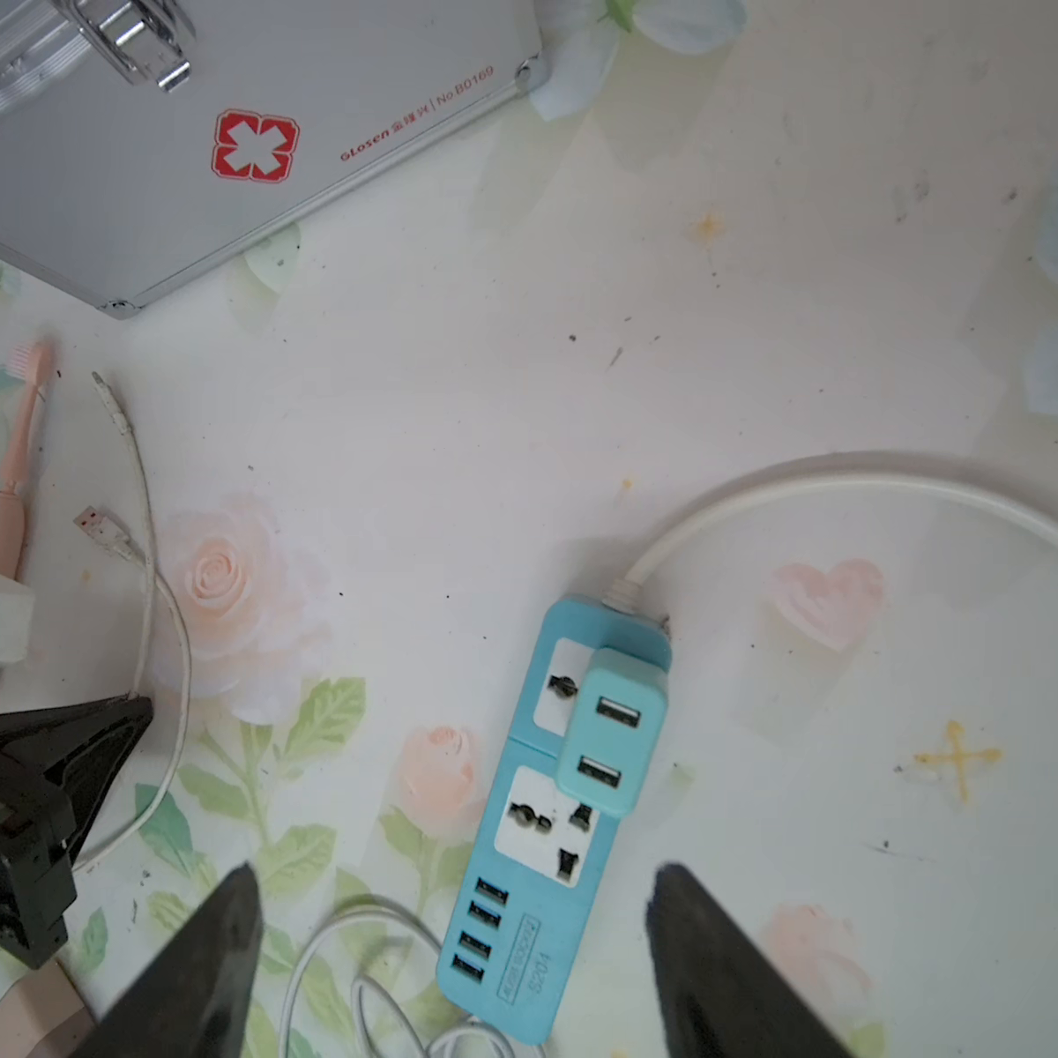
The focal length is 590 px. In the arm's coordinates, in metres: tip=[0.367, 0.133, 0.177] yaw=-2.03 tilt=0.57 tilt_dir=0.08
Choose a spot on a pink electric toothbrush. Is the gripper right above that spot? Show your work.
Pink electric toothbrush: at (13, 458)
Going straight down, the gripper lands at: (555, 732)
Error right in the picture ≈ -0.319 m
Error up in the picture ≈ 0.106 m
Picture right, in the arm's axes = (cos(yaw), sin(yaw)) = (cos(-2.03), sin(-2.03)) = (-0.443, -0.896)
Picture up, in the arm's axes = (-sin(yaw), cos(yaw)) = (0.896, -0.443)
Move = error right × picture right + error up × picture up = -0.319 × (-0.443, -0.896) + 0.106 × (0.896, -0.443) = (0.236, 0.239) m
Goal = tip + move = (0.367, 0.133) + (0.236, 0.239) = (0.603, 0.372) m
Length of the move = √(0.236² + 0.239²) = 0.336 m
Lined up (within 0.02 m)? 0.336 ≥ 0.02, so no
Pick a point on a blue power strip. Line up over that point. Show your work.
Blue power strip: at (506, 970)
Going straight down, the gripper lands at: (555, 732)
Error right in the picture ≈ -0.025 m
Error up in the picture ≈ -0.100 m
Picture right, in the arm's axes = (cos(yaw), sin(yaw)) = (cos(-2.03), sin(-2.03)) = (-0.443, -0.896)
Picture up, in the arm's axes = (-sin(yaw), cos(yaw)) = (0.896, -0.443)
Move = error right × picture right + error up × picture up = -0.025 × (-0.443, -0.896) + (-0.100) × (0.896, -0.443) = (-0.079, 0.067) m
Goal = tip + move = (0.367, 0.133) + (-0.079, 0.067) = (0.288, 0.200) m
Length of the move = √((-0.079)² + 0.067²) = 0.104 m
Lined up to begin with (within 0.02 m)? 0.104 ≥ 0.02, so no
